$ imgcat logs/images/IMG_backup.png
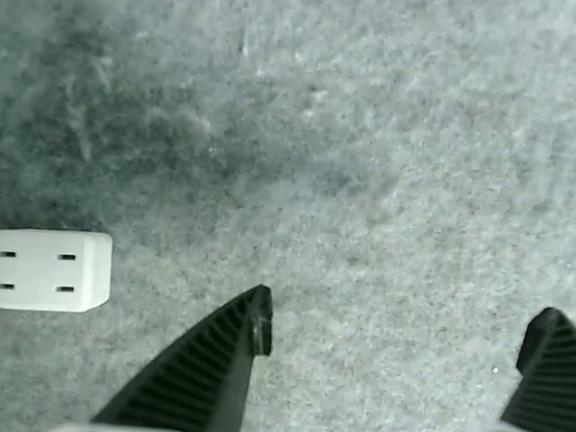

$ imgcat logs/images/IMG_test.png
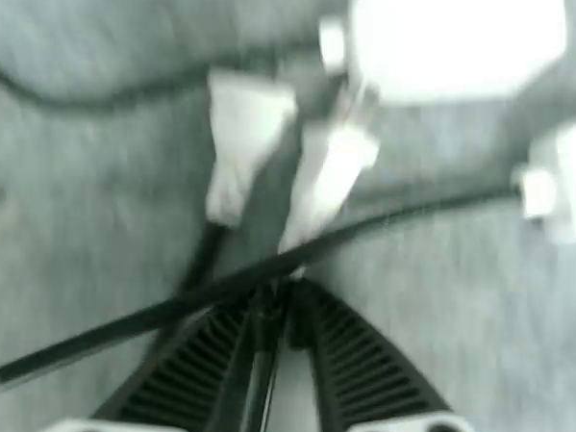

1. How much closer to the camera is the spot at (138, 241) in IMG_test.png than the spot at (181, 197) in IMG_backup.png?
2.2 inches
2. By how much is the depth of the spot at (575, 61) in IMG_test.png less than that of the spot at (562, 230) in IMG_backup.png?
2.4 inches
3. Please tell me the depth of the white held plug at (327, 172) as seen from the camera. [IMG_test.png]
4.3 inches
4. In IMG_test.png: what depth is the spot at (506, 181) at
4.4 inches
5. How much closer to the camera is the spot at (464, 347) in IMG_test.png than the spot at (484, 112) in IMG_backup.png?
2.5 inches
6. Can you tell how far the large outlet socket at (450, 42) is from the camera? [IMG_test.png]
3.9 inches
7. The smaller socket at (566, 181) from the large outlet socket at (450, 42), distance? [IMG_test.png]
1.8 inches
